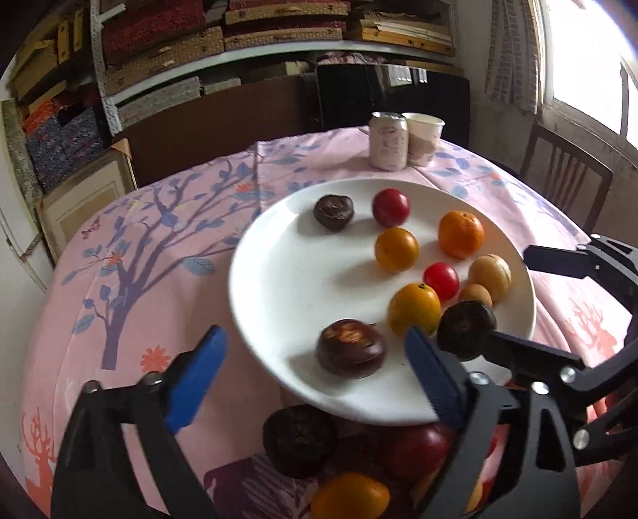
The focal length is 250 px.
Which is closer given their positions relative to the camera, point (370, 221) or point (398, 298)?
point (398, 298)

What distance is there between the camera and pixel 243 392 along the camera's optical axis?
0.148 meters

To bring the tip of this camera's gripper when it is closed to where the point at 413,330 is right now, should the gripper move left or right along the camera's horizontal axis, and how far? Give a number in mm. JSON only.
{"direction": "right", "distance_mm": 46}

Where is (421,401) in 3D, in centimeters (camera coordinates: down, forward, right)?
(8.1, 11.7, 6.2)

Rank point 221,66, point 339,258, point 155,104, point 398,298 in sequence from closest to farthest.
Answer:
point 398,298, point 339,258, point 155,104, point 221,66

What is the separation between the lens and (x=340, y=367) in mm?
131

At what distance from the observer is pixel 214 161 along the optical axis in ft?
1.498

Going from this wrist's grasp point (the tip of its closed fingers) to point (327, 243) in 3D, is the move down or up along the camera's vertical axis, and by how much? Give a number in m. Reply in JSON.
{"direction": "up", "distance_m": 0.054}

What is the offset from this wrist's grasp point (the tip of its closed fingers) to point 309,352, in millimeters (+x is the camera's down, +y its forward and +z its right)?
(24, 25, -4)

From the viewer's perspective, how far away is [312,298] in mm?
194

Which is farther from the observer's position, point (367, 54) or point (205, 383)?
point (367, 54)

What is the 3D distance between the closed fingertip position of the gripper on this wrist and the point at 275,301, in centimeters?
6.3

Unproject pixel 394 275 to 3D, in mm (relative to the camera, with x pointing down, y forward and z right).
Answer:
(11, 205, 68)

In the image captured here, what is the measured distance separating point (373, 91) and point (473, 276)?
1084 millimetres

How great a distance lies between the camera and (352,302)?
189mm

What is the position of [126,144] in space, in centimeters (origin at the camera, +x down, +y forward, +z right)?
(-50.4, 71.5, -80.3)

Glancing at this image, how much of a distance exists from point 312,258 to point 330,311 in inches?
2.39

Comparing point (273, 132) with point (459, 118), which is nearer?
point (273, 132)

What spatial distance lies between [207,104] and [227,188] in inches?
29.87

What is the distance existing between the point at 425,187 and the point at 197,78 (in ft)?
3.537

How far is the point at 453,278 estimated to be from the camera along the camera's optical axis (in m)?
0.169

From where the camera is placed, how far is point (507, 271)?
155mm

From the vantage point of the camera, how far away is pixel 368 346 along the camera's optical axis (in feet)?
0.444

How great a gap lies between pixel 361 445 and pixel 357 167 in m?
0.375

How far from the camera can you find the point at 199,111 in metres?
0.801

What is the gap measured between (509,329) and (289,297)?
7.00 inches

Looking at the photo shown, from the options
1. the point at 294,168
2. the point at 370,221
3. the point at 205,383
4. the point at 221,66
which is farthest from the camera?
the point at 221,66
